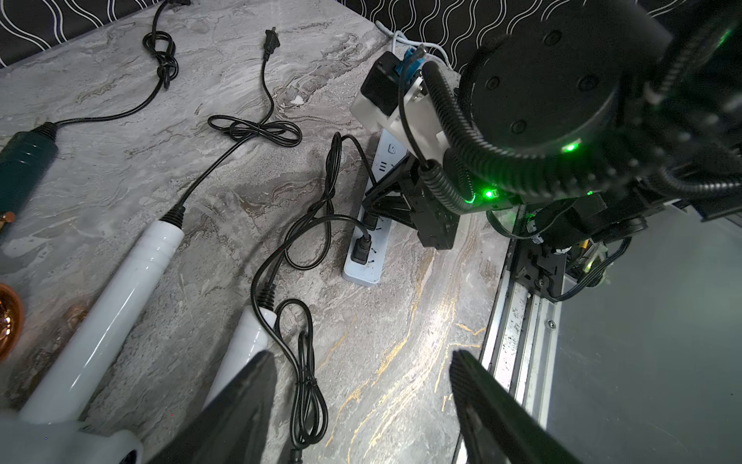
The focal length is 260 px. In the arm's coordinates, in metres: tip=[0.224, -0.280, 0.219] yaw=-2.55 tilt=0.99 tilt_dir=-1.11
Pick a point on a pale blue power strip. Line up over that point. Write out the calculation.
Pale blue power strip: at (364, 274)
Going straight down, the gripper lands at: (325, 370)
Error right in the image ≈ 0.036 m
Error up in the image ≈ 0.091 m
Image right, in the arm's axes = (cos(yaw), sin(yaw)) = (cos(-2.55), sin(-2.55)) = (-0.830, -0.558)
Image up, in the arm's axes = (-sin(yaw), cos(yaw)) = (0.558, -0.830)
Move = error right × image right + error up × image up = 0.036 × (-0.830, -0.558) + 0.091 × (0.558, -0.830) = (0.021, -0.096) m
Target = tip + move = (0.224, -0.280) + (0.021, -0.096) = (0.245, -0.376) m
Distance to move = √(0.021² + (-0.096)²) = 0.098 m
Lined up already (within 0.02 m)? 0.098 ≥ 0.02, so no
